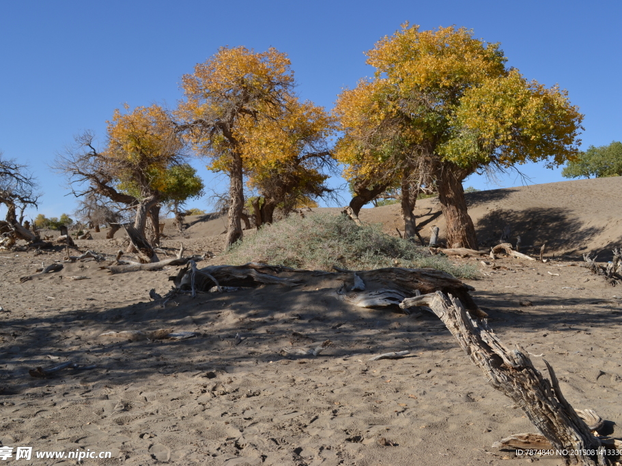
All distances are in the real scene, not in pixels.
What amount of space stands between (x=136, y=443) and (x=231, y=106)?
48.4 ft

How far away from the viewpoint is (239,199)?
17.7m

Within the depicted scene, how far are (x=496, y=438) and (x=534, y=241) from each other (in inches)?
740

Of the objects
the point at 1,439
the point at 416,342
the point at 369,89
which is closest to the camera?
the point at 1,439

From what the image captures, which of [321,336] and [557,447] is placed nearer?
[557,447]

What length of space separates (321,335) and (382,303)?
3.64ft

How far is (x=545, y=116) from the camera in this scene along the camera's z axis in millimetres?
13821

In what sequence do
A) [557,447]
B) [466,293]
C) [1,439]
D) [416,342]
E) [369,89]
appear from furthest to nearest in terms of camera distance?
1. [369,89]
2. [466,293]
3. [416,342]
4. [1,439]
5. [557,447]

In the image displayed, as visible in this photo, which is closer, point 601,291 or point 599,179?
point 601,291

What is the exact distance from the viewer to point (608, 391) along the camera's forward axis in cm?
407

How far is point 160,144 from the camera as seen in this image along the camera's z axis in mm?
18302

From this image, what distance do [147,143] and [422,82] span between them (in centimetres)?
1052

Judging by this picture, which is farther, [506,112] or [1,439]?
[506,112]

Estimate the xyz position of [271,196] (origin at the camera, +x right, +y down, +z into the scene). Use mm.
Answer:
(-1541, -1437, 19207)

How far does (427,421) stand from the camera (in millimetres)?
3644

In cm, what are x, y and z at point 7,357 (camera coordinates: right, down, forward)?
(-338, 139, 553)

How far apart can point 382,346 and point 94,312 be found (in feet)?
15.4

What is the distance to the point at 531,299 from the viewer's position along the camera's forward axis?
8603mm

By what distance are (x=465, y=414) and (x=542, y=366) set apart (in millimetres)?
1433

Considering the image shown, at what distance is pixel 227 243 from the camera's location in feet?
57.0

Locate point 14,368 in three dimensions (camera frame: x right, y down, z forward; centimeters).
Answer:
(-309, 141, 518)

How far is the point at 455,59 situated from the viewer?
1563cm

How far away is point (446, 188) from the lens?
661 inches
